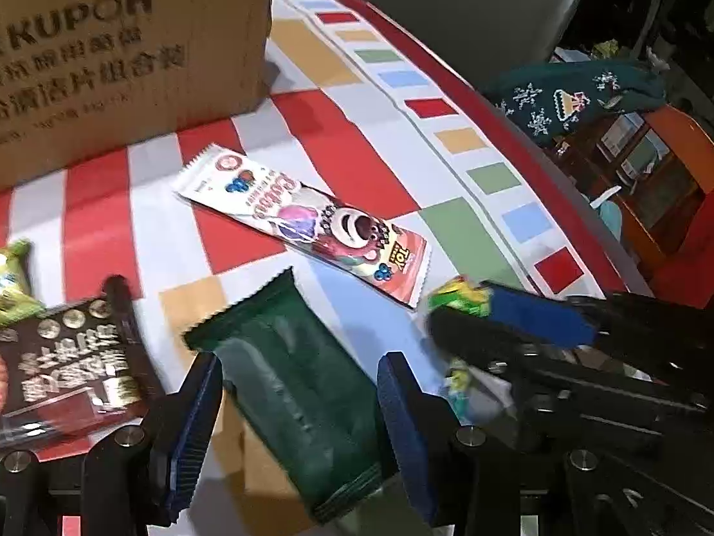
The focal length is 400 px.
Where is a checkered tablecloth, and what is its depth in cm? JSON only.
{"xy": [98, 210], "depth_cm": 17.8}
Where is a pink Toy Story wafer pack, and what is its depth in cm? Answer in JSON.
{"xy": [304, 223], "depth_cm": 17.7}
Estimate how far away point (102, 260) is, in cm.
16.5
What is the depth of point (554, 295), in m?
0.194
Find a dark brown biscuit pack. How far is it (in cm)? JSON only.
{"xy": [34, 384], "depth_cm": 11.7}
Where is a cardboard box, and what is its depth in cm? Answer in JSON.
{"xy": [47, 43], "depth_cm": 12.4}
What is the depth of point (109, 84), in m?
0.161
